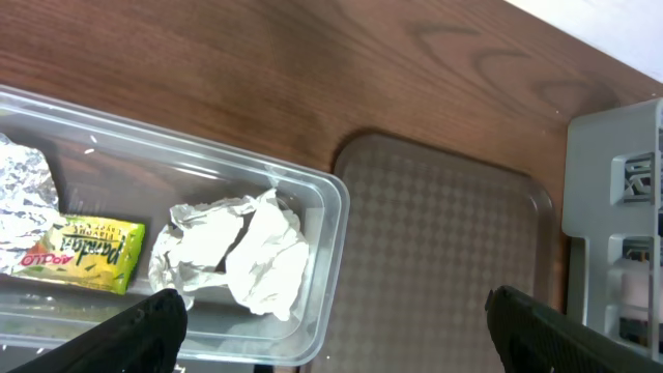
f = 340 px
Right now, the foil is 27.6 centimetres from the gripper tips.
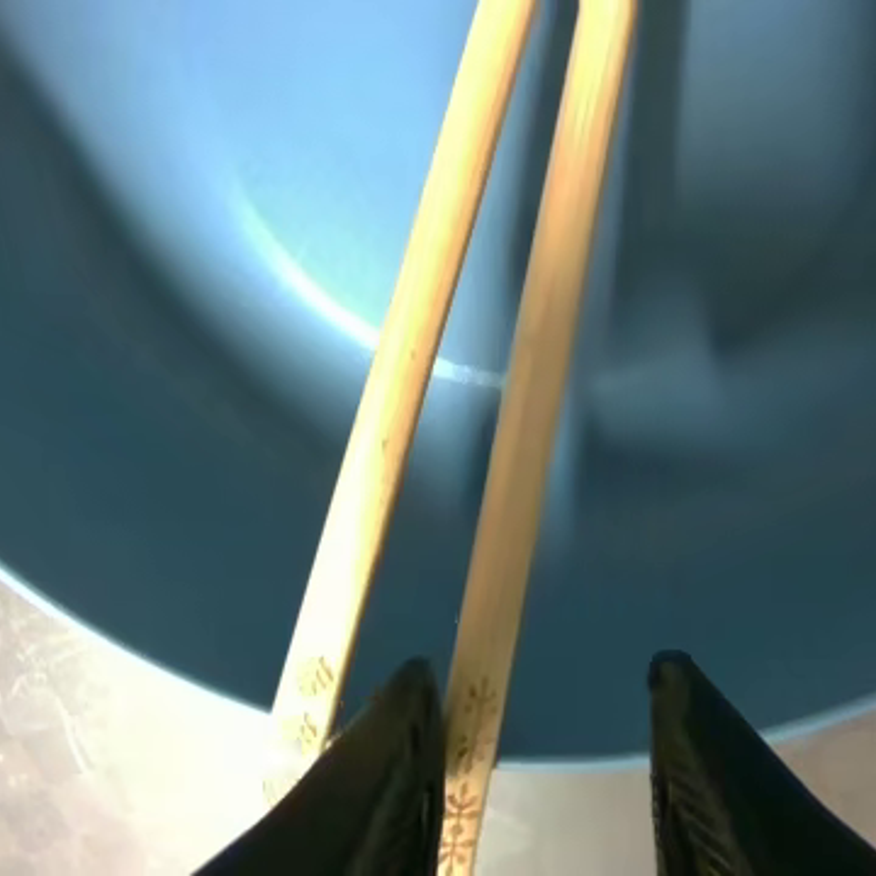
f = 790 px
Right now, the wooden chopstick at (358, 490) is 3.4 centimetres from the gripper tips.
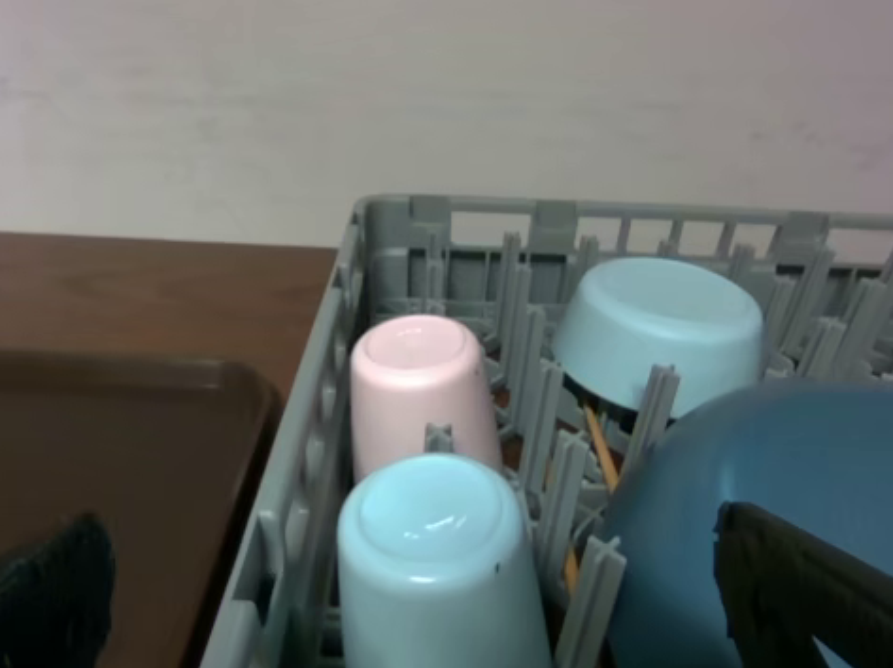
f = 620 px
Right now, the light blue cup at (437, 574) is 7.8 centimetres from the gripper tips.
